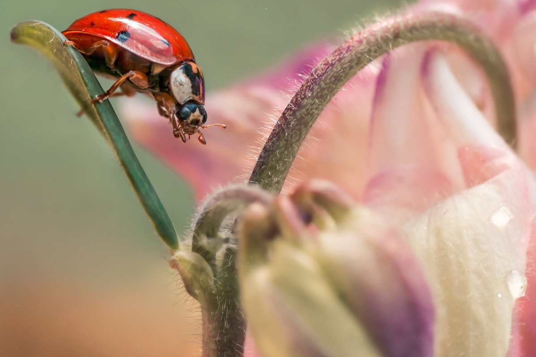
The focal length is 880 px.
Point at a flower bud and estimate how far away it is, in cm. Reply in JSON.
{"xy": [331, 284], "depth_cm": 3.4}
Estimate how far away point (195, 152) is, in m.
0.049
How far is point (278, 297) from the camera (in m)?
0.035
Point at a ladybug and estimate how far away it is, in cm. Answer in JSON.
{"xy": [145, 64], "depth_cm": 3.9}
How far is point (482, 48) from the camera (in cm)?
4.6
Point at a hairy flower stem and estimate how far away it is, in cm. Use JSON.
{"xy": [360, 58], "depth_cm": 4.2}
